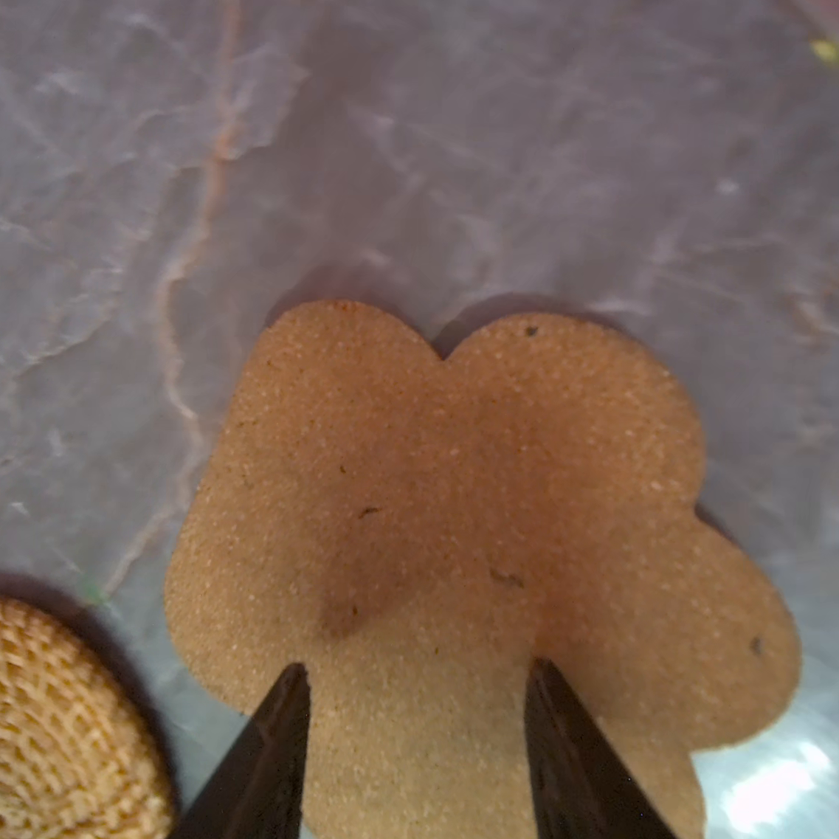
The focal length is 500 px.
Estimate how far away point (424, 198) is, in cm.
10.8
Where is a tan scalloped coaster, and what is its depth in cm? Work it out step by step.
Pixel: (440, 519)
Opposite edges: (166, 581), (775, 591)
Apparent span = sqrt((775 - 166)^2 + (591 - 581)^2) = 609 px
Real span: about 12.7 cm
Distance = focal length * real span / apparent span = 500 * 12.7 / 609 = 10.4 cm
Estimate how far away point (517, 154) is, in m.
0.103
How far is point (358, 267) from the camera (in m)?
0.111
